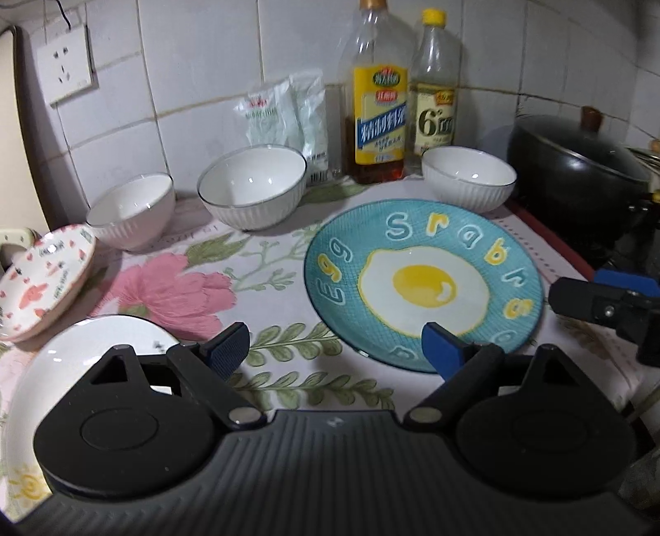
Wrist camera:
Distance from point (153, 81) to point (358, 242)?
a: 0.33 m
b: 1.49 m
c: 0.90 m
d: 0.54 m

a: 0.33 m

Distance from point (204, 104) to point (318, 243)?
a: 0.25 m
b: 0.07 m
c: 0.04 m
d: 0.14 m

a: 0.25 m

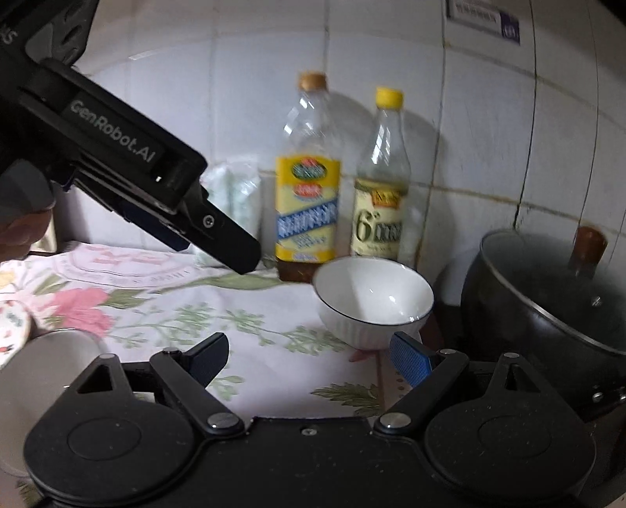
Distance from point (380, 368) to point (556, 259)?
a: 0.82 m
b: 0.25 m
c: 1.51 m
d: 0.45 m

b: 0.25 m

Distance from point (529, 172) to point (342, 450)?
a: 0.15 m
b: 0.22 m
c: 0.32 m
d: 0.46 m

d: 0.46 m

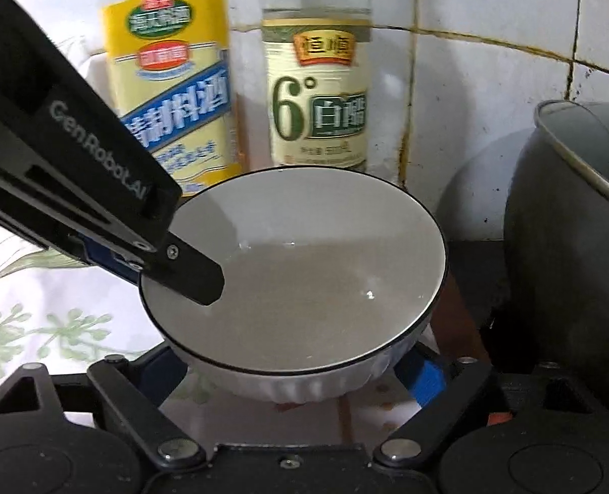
Distance from point (123, 3) to point (449, 478)?
a: 0.47 m
b: 0.96 m
c: 0.23 m

c: 0.23 m

Distance from point (460, 458) to point (564, 290)?
a: 0.12 m
b: 0.20 m

a: 0.12 m

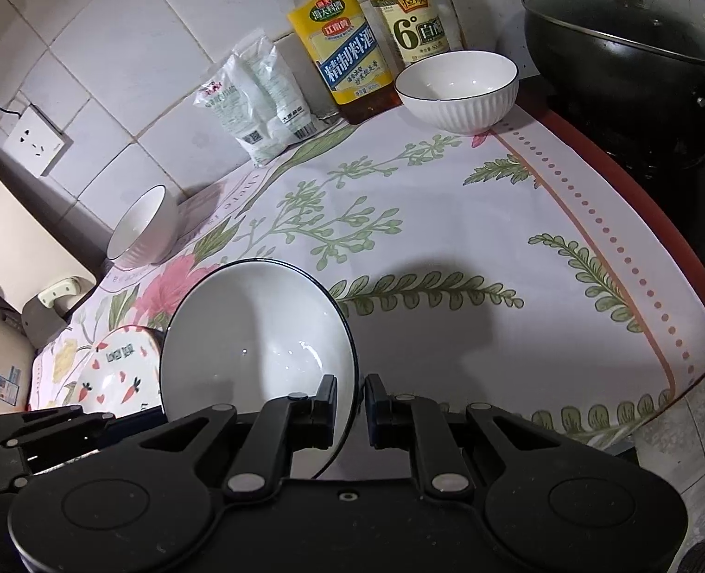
Distance from point (408, 178) to point (386, 286)?
a: 0.11 m
b: 0.19 m

a: 0.11 m

Distance from point (424, 146) to point (278, 41)?
a: 0.22 m
b: 0.14 m
c: 0.09 m

a: 0.22 m

